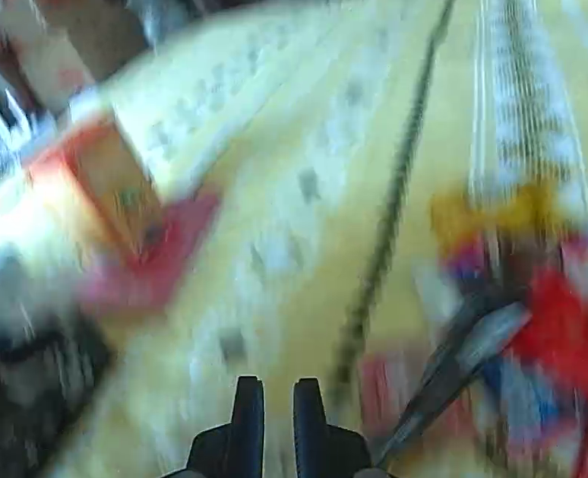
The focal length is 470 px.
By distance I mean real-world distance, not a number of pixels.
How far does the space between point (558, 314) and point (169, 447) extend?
0.849 ft

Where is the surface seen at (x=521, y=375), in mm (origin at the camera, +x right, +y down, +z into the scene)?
(123, 71, 221)

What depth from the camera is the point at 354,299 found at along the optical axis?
34.0 centimetres

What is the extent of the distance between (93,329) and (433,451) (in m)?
0.27

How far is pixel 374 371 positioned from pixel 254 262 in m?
0.17

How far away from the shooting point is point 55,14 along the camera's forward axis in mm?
1494

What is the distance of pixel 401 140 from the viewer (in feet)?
1.55

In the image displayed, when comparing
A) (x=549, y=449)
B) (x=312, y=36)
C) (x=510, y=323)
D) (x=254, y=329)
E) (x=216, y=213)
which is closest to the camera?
(x=549, y=449)

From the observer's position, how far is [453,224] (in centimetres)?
33.7

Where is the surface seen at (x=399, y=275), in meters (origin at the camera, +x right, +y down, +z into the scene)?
(0.079, 0.027, 0.342)

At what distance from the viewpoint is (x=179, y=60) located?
3.502ft

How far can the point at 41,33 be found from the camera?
4.890 ft

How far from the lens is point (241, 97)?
0.72 meters

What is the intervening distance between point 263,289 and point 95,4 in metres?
1.83

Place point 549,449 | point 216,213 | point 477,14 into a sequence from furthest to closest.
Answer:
point 477,14 → point 216,213 → point 549,449

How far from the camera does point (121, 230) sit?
1.313 ft

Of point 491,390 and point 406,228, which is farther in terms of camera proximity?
point 406,228

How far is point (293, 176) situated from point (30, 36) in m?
1.65

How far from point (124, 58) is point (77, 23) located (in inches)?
10.50

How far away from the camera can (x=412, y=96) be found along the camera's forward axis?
536 mm

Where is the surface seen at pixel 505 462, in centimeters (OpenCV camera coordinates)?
(11.3, 11.5, 20.6)

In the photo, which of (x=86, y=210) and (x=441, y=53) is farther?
(x=441, y=53)
